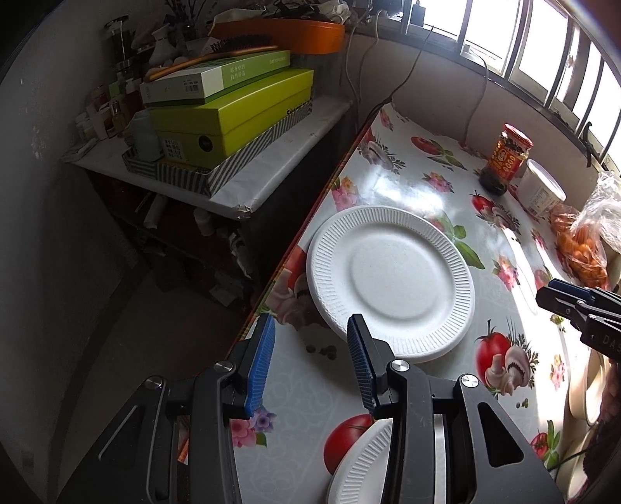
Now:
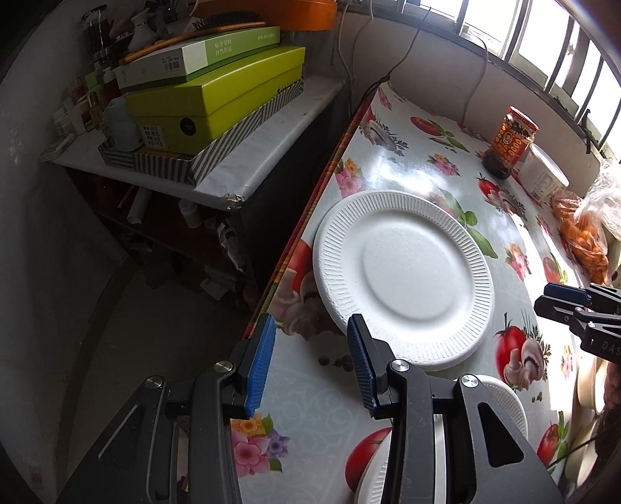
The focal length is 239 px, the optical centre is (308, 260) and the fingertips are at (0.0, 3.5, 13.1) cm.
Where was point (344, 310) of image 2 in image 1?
[330, 305]
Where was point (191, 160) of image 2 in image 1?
[208, 174]
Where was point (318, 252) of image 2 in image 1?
[312, 257]
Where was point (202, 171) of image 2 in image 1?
[217, 184]
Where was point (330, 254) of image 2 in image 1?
[322, 258]
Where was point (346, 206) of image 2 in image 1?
[339, 219]
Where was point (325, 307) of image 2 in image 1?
[314, 303]
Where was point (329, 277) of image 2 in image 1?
[319, 277]
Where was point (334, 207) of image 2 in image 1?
[328, 220]
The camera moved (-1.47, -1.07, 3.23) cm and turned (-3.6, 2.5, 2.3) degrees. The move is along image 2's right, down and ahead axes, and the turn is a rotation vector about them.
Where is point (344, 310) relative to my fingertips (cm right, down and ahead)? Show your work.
Match in image 1: (330, 305)
Lens distortion: small
With the camera's turn undone = (330, 305) rotated by (3.6, -2.5, -2.3) degrees = (321, 289)
Disparity in x = 321 - 344 = -23 px
Pixels from centre = 321 - 308 = 13 px
Depth = (focal length × move right - pixels from centre × move ahead) / disparity = (239 × (-1.47) - 13 × 3.23) / (-23) = (-351.33 - 41.99) / (-23) = -393.32 / (-23) = 17.1 cm
Right of the camera = (x - centre x) × depth / focal length = (344 - 308) × 17.1 / 239 = 2.6 cm
Down from the camera = (y - centre y) × depth / focal length = (310 - 260) × 17.1 / 239 = 3.6 cm
From the fingertips = (right, down, depth) - fingertips = (2.6, 3.6, 17.1) - (0.0, 3.5, 13.1) = (2.6, 0.1, 4.0) cm
Would closing now pinch that exact spot? no
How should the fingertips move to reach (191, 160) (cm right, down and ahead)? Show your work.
Match in image 1: (208, 174)
Lens distortion: too large to triangulate
Depth by eye ≈ 20.6 cm
Right of the camera ≈ -11.9 cm
Down from the camera ≈ -10.1 cm
From the fingertips = (right, down, depth) - fingertips = (-11.9, -10.1, 20.6) - (0.0, 3.5, 13.1) = (-11.9, -13.6, 7.5) cm
Would closing now pinch that exact spot? no
